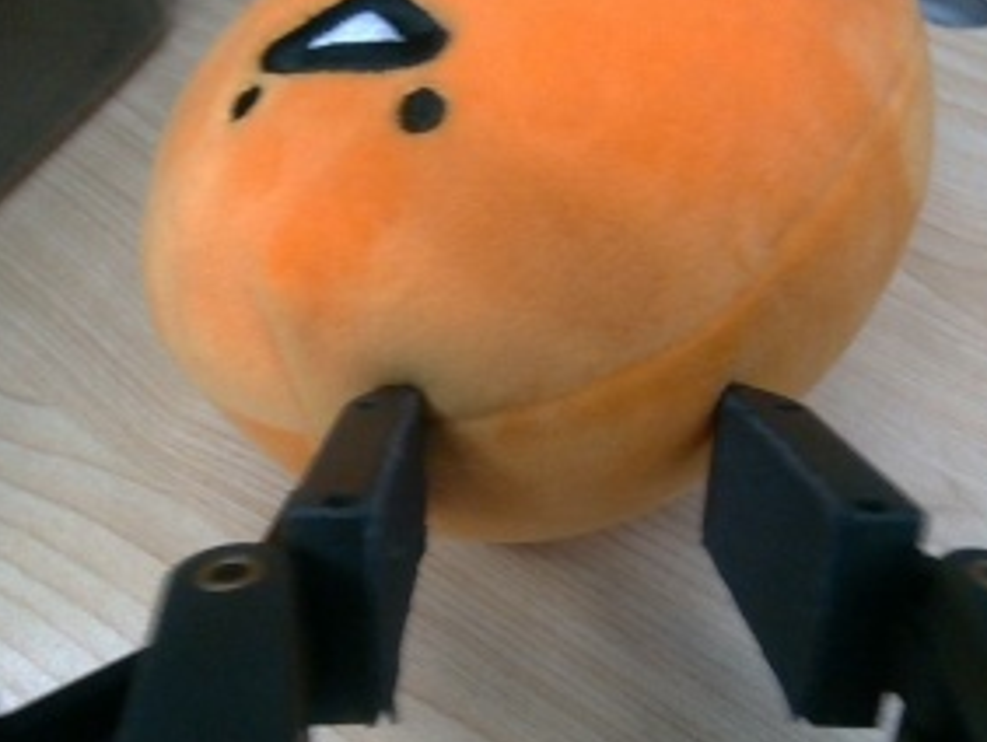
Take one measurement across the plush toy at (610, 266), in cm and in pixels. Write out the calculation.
True span: about 10.1 cm
Edges: (148, 266), (894, 266)
Apparent span = 894 - 148 = 746 px
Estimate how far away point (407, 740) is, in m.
0.148
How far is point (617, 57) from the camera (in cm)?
8.5
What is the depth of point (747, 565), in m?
0.091
